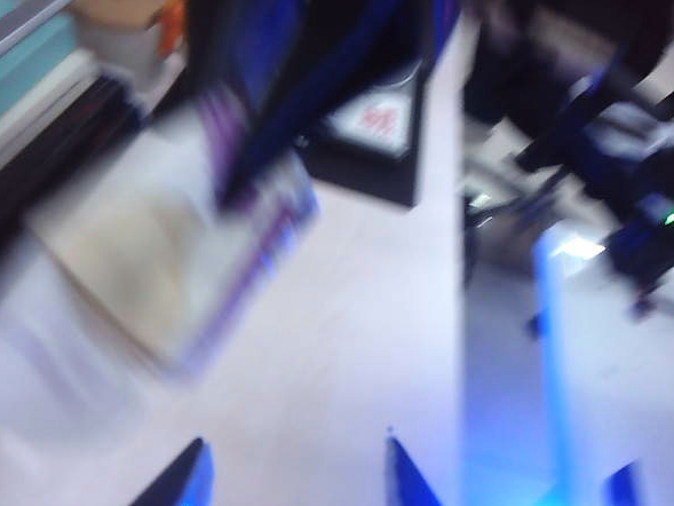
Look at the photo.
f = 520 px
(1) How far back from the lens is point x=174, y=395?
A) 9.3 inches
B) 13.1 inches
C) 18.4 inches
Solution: B
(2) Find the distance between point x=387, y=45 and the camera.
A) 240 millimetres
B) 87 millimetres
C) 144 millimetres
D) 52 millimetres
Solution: C
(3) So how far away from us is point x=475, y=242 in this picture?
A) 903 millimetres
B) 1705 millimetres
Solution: B
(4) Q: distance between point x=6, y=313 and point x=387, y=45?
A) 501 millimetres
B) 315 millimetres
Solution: B
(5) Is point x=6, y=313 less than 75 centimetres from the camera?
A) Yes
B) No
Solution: A
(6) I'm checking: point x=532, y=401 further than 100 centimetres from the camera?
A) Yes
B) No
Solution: A
